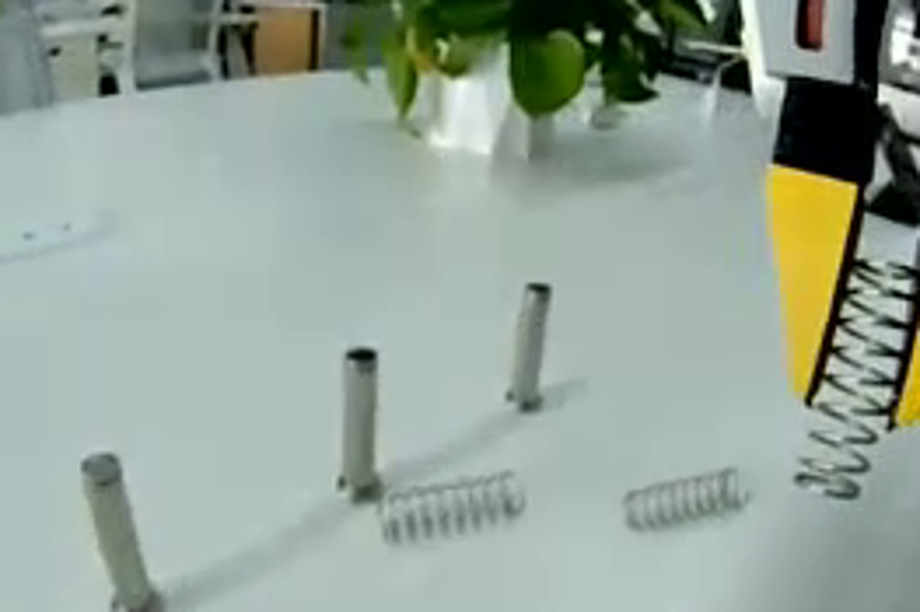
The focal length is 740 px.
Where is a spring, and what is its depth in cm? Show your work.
Position in the image: (439, 508)
Opposite edges: (384, 520), (522, 495)
Apparent span = √((522 - 384)² + (520 - 495)²) = 140 px
Actual span ≈ 5.1 cm
Distance from the camera = focal length · actual span / apparent span = 740 · 5.1 / 140 = 27.0 cm
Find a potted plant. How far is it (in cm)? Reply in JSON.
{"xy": [515, 1], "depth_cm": 61.4}
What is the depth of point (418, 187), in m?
0.640
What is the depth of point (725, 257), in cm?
54.3
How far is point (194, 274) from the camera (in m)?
0.441
